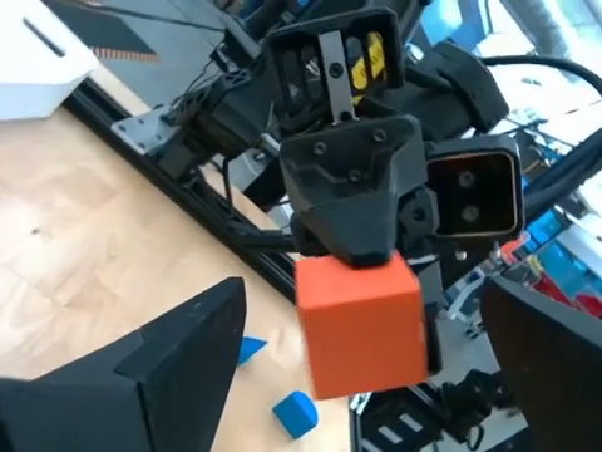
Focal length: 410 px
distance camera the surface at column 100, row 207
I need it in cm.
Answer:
Maybe 42.2 cm.
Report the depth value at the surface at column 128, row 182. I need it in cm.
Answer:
Around 48.4 cm.
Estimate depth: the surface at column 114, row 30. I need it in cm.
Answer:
Roughly 287.4 cm.
